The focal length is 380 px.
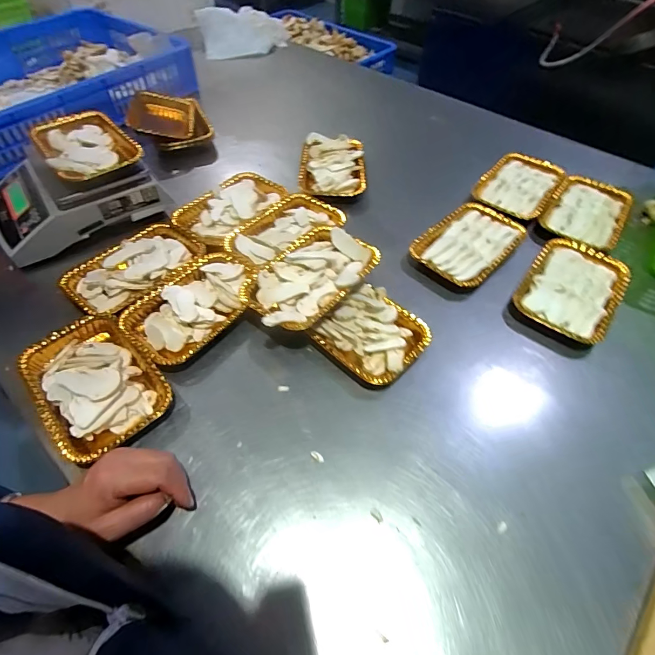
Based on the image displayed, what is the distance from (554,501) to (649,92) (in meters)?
1.874

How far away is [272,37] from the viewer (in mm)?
1138

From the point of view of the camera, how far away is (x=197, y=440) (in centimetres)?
43.2

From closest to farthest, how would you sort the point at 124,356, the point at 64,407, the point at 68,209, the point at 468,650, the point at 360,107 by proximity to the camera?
the point at 468,650 → the point at 64,407 → the point at 124,356 → the point at 68,209 → the point at 360,107

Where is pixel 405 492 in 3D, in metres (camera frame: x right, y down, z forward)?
(0.082, 0.173, 0.403)

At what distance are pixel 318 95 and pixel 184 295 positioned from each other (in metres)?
0.835

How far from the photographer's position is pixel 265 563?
1.194ft

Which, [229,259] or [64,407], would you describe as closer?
[64,407]

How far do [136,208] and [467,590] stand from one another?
665 millimetres

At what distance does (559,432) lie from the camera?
0.470m

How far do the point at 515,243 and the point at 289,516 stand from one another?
527mm

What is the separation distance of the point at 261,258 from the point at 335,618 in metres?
0.445

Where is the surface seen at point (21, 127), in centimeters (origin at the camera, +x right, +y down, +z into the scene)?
(-55.0, -36.0, 69.0)

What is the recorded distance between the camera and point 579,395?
0.488 metres

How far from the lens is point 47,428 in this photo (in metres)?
0.421

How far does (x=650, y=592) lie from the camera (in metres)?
0.358

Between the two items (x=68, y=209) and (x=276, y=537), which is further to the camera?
(x=68, y=209)

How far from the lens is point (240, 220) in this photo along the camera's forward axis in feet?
2.058

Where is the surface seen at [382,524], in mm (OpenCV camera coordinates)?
(55, 197, 385)

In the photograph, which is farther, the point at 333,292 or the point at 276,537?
the point at 333,292

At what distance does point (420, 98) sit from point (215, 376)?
980 millimetres

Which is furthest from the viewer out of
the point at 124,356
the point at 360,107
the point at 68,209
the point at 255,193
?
the point at 360,107

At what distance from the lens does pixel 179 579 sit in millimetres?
351
